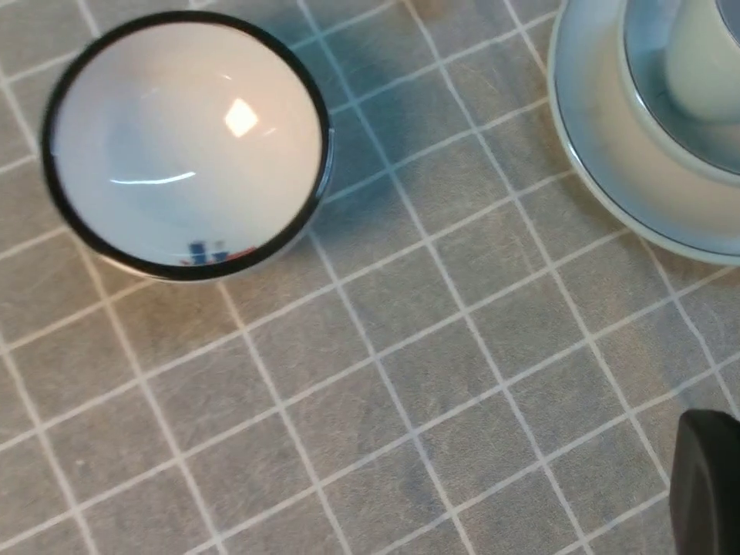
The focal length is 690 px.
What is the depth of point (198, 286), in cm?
32.2
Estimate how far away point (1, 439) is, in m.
0.302
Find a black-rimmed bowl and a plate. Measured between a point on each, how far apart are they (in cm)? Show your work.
Black-rimmed bowl: at (187, 139), depth ≈ 30.7 cm
Plate: at (621, 201), depth ≈ 33.4 cm
Gap in the image plane ≈ 19.8 cm
Depth gap = 33.4 - 30.7 = 2.7 cm
Straight-line distance = sqrt(gap in the image plane^2 + depth gap^2) = sqrt(19.8^2 + 2.7^2) = 20.0 cm
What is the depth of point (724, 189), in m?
0.338
